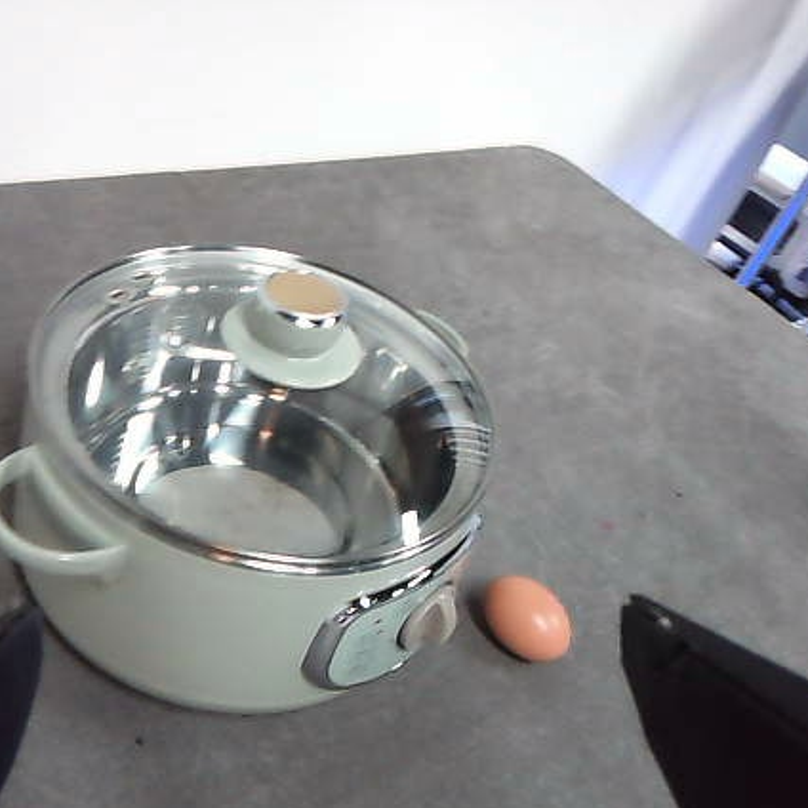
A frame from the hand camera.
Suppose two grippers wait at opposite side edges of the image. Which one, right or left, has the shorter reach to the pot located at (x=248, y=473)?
Left
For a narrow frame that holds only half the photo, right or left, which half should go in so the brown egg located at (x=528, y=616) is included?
Right
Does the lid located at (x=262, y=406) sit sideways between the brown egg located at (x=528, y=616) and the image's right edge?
No
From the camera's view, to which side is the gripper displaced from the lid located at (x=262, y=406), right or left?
Right
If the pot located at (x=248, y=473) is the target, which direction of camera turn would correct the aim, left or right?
Left
